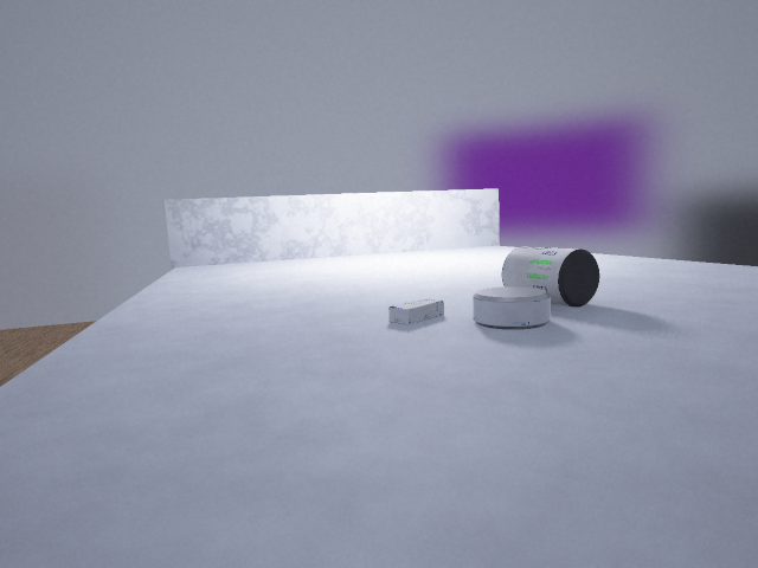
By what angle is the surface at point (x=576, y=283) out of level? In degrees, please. 90 degrees.
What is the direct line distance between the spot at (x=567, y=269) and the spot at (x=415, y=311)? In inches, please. 8 inches.
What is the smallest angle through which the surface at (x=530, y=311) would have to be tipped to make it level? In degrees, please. 90 degrees.
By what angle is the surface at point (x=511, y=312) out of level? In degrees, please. 90 degrees.
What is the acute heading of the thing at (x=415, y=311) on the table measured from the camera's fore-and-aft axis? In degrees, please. 44 degrees.
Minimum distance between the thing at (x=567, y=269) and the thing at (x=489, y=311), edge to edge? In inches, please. 2 inches.
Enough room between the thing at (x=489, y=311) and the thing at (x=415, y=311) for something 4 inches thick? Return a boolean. False
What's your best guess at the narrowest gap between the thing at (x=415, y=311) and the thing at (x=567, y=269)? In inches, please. 5 inches.
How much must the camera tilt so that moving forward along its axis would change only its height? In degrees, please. 82 degrees.
